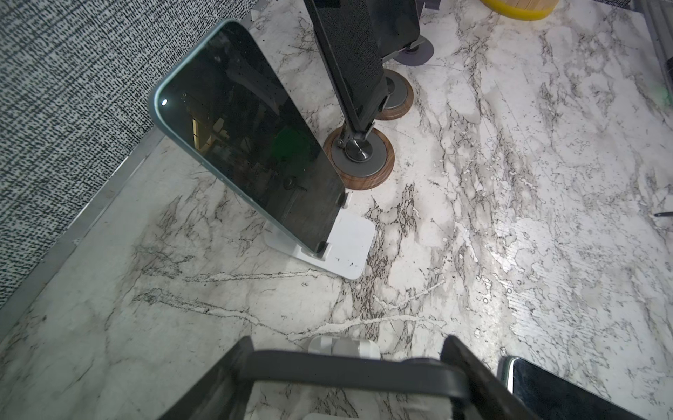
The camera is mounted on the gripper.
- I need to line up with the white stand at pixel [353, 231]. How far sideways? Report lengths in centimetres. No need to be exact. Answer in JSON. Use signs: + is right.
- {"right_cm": 1}
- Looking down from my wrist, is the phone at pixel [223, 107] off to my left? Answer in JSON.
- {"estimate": true}
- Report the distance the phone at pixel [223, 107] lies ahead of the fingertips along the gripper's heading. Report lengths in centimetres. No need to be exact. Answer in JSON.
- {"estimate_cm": 7}
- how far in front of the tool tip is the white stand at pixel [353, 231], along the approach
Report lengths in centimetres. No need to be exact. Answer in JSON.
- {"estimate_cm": 16}
